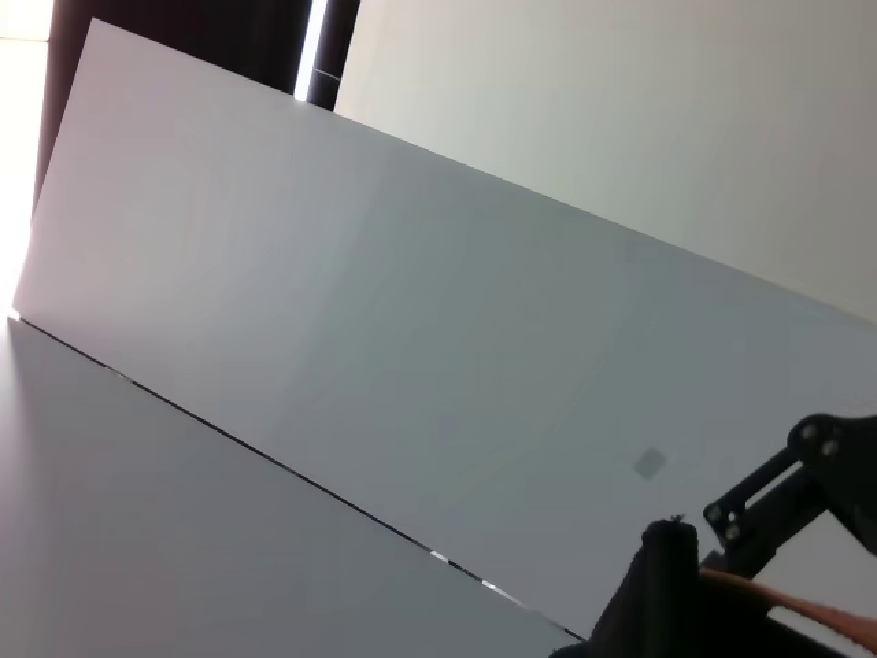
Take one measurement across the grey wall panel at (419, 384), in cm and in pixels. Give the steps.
Real size ≈ 35.3 cm
Endpoints: (369, 513), (499, 180)
Apparent size = √((499 − 369)² + (513 − 180)²) = 357 px
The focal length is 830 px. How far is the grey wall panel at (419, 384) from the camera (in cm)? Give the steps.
Depth = focal length × real size / apparent size = 830 × 35.3 / 357 = 82.1 cm
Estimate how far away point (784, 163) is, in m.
1.343
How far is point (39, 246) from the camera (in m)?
0.955
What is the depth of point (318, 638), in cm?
67.4
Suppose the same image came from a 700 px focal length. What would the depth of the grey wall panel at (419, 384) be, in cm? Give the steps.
Depth = focal length × real size / apparent size = 700 × 35.3 / 357 = 69.2 cm
